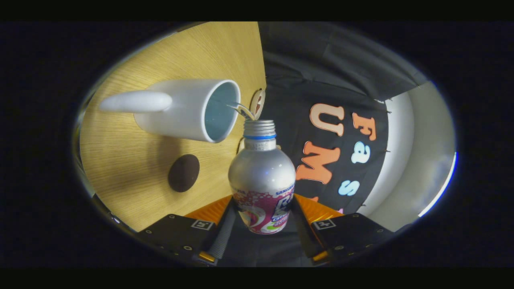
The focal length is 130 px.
need width of the bottle at pixel column 262, row 181
Give it in cm. Digits only.
Answer:
6.2
